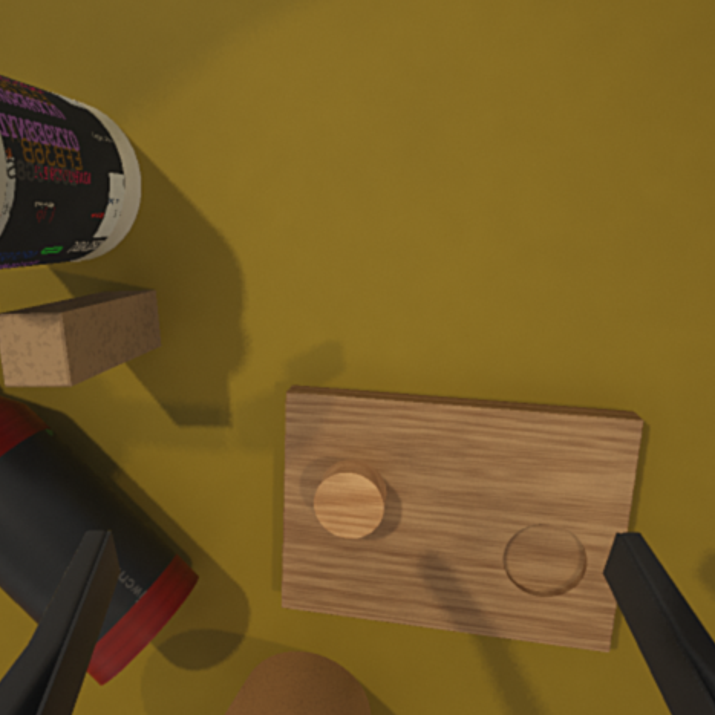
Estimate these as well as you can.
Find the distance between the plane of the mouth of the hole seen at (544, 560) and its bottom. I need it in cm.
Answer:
0.4
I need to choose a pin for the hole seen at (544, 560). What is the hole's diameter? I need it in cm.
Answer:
3.3
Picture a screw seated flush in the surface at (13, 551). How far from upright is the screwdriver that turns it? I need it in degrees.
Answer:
10
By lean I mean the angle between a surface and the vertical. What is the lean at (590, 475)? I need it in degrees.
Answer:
90
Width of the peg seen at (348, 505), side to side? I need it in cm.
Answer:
2.9
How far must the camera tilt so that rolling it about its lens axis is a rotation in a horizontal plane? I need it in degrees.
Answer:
14
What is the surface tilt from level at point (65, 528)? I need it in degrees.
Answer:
49
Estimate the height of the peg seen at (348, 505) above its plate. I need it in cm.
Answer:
1.4
